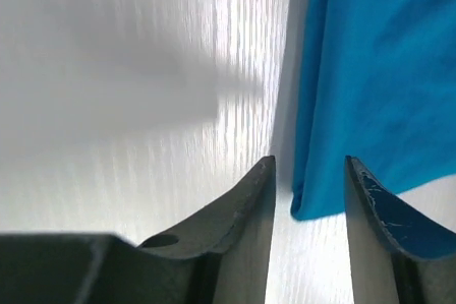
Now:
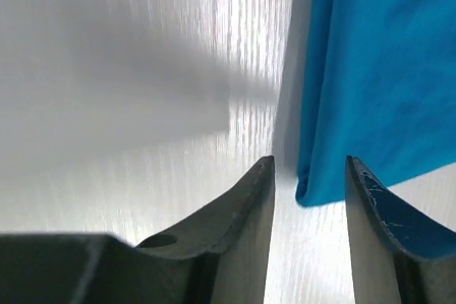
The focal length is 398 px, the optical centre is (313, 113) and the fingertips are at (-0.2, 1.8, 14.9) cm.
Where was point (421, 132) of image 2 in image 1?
[410, 149]
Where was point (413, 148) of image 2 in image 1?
[402, 165]
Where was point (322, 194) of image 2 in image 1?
[315, 209]
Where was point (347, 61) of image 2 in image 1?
[338, 82]
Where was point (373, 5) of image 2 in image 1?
[361, 32]
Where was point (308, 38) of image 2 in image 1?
[302, 56]
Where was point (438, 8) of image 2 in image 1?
[422, 34]
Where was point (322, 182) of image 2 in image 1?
[315, 198]
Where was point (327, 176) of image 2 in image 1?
[320, 192]
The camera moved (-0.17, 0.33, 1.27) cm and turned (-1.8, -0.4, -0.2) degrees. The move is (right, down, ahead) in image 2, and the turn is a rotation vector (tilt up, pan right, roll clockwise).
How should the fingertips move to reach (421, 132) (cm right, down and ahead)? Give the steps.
Same point in image 1: (410, 149)
Lens distortion: small
With the camera's turn undone = (410, 149) rotated by (1.8, 0.4, 0.2) degrees = (413, 137)
Parallax in x = 413 − 421 = -8 px, too small to triangulate
Estimated depth ≈ 21.7 cm
Right of the camera = (x − centre x) × depth / focal length = (421 − 313) × 21.7 / 398 = 5.9 cm
Down from the camera = (y − centre y) × depth / focal length = (132 − 113) × 21.7 / 398 = 1.0 cm
From the fingertips = (right, down, depth) − fingertips = (5.9, 1.0, 21.7) − (-0.2, 1.8, 14.9) = (6.1, -0.8, 6.8) cm
Between the fingers? no
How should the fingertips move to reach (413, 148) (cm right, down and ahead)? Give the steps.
Same point in image 1: (402, 165)
Lens distortion: small
With the camera's turn undone = (402, 165) rotated by (1.8, 0.4, 0.2) degrees = (404, 153)
Parallax in x = 404 − 413 = -9 px, too small to triangulate
Estimated depth ≈ 22.0 cm
Right of the camera = (x − centre x) × depth / focal length = (413 − 313) × 22.0 / 398 = 5.5 cm
Down from the camera = (y − centre y) × depth / focal length = (148 − 113) × 22.0 / 398 = 1.9 cm
From the fingertips = (right, down, depth) − fingertips = (5.5, 1.9, 22.0) − (-0.2, 1.8, 14.9) = (5.7, 0.1, 7.1) cm
Between the fingers? no
